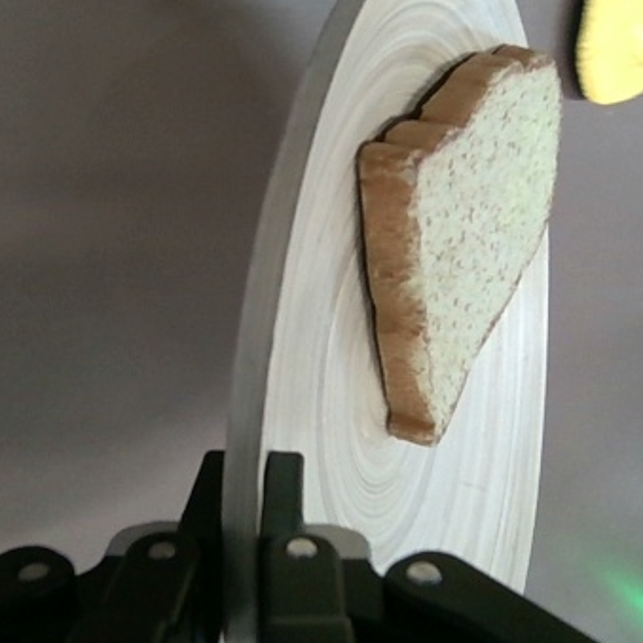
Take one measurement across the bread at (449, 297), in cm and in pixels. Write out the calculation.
True size ≈ 13.4 cm
Edges: (441, 436), (463, 61)
Apparent size = √((463 - 441)² + (436 - 61)²) = 376 px
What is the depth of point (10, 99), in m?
0.314
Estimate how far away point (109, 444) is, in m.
0.403
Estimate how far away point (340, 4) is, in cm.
17.6
